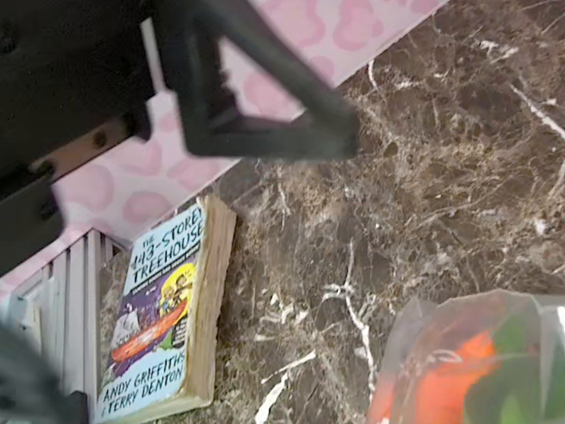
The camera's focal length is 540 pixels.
How distant is the spot at pixel (x=452, y=22) from the spot at pixel (x=424, y=64)? In cm, please.
5.5 cm.

Of the spot at pixel (x=551, y=8) and the spot at pixel (x=27, y=151), which one is farther from the camera?
The spot at pixel (x=551, y=8).

What's the camera's distance to the spot at pixel (x=252, y=144)? In cm, please.
18.4 cm.

Is the spot at pixel (x=113, y=260) or the spot at pixel (x=452, y=22) the nearer one?
The spot at pixel (x=452, y=22).

Which one is closer to the lens, the spot at pixel (x=349, y=334) or the spot at pixel (x=424, y=64), in this image?
The spot at pixel (x=349, y=334).

Let me check the distance from the spot at pixel (x=113, y=260) to the spot at pixel (x=27, y=151). In cm, please.
54.3 cm.

